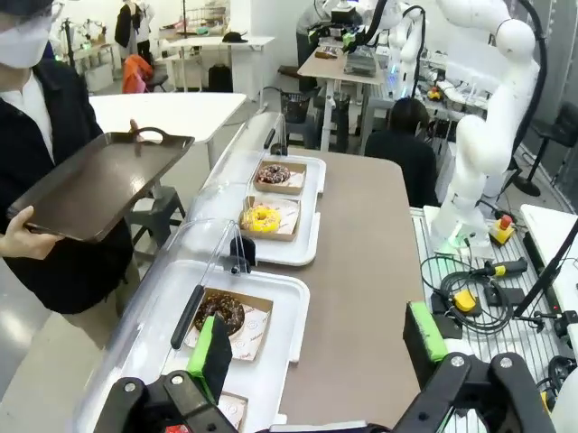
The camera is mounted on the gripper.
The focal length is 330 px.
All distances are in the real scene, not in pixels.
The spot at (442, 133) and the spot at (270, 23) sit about 2.33 metres from each other.
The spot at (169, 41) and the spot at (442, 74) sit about 3.09 metres from each other.
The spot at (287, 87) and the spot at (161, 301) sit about 3.82 metres from each other.
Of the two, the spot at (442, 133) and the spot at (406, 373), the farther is the spot at (442, 133).
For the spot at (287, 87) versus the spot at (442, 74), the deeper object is the spot at (287, 87).
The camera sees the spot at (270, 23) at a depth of 3.32 metres.
